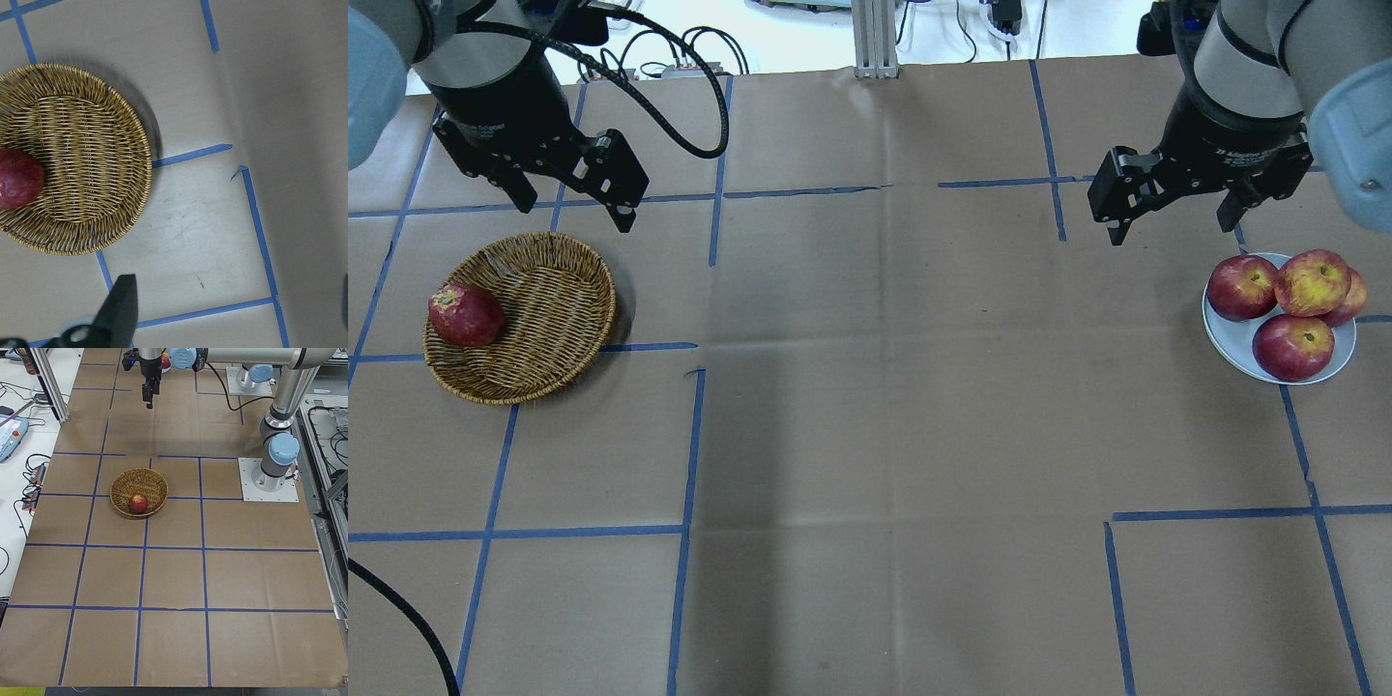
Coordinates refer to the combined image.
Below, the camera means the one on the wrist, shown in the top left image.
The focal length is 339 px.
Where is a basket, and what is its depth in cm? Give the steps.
Position in the image: (80, 145)
Opposite edges: (61, 64), (61, 254)
Size in the image = 254 - 64 = 190 px
Real size ≈ 25.3 cm
Depth = focal length · real size / size in the image = 339 · 25.3 / 190 = 45.1 cm
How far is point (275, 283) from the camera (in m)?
0.50
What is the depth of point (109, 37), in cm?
43.5
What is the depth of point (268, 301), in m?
0.50
